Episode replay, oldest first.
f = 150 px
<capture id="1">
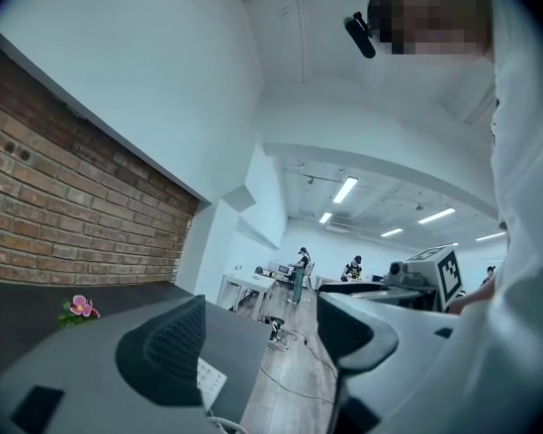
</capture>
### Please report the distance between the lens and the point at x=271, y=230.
approximately 3.3 metres

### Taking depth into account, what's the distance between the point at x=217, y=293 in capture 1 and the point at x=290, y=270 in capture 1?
approximately 2.8 metres

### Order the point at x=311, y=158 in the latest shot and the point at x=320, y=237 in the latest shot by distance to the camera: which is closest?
the point at x=311, y=158 in the latest shot

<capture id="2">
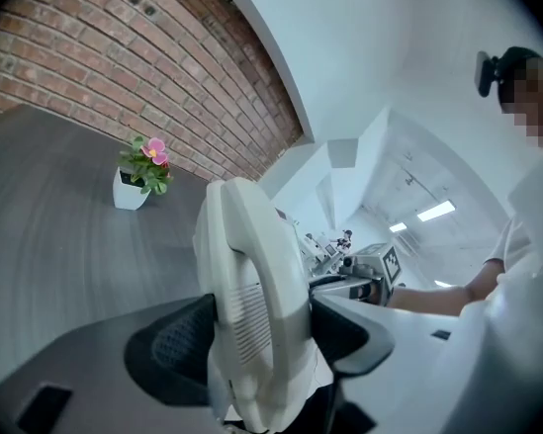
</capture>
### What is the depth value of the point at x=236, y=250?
approximately 0.1 metres

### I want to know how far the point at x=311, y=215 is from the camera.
approximately 2.6 metres

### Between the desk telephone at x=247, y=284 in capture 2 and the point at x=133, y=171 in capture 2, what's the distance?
approximately 0.3 metres

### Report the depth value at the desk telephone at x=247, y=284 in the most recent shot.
approximately 0.1 metres

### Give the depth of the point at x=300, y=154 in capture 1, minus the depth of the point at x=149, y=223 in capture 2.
1.1 metres

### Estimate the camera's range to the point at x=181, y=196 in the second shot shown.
approximately 0.5 metres

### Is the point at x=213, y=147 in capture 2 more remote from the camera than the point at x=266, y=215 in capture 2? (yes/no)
yes

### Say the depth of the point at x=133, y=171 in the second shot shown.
approximately 0.2 metres

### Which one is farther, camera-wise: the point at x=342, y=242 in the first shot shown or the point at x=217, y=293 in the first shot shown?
the point at x=342, y=242 in the first shot shown

